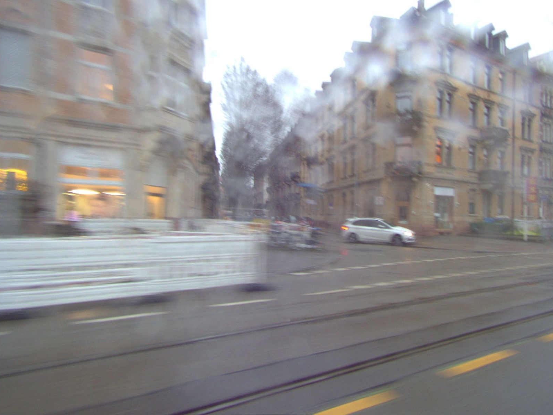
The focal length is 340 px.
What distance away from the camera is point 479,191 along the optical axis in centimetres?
2997

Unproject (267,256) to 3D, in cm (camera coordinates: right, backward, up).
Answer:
(-46, -1679, -232)

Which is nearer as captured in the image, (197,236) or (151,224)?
(151,224)

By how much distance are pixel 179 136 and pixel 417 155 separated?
18021 mm

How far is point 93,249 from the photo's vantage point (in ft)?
18.3

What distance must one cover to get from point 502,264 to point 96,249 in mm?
11950

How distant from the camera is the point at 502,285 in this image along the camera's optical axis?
25.3ft

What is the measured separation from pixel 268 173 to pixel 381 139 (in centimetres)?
1367

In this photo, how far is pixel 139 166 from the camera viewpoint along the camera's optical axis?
1551 cm

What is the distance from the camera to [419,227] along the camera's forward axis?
83.8 feet

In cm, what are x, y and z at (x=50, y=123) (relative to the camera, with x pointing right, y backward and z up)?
(-914, -1373, 324)

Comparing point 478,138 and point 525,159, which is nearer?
point 478,138

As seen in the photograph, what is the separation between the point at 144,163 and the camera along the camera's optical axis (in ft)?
51.0

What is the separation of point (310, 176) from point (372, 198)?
2423cm

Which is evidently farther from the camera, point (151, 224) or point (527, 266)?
point (527, 266)

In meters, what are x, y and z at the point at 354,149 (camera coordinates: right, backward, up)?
(7.52, -33.02, 5.42)

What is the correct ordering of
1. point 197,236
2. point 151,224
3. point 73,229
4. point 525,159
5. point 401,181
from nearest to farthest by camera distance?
point 73,229 → point 151,224 → point 197,236 → point 401,181 → point 525,159

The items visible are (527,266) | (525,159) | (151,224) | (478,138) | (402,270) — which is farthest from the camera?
(525,159)

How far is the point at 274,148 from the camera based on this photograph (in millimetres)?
15834

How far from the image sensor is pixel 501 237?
2451 cm

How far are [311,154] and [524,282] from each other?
3883cm

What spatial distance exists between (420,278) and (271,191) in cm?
889

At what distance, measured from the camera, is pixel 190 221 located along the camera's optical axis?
26.2ft
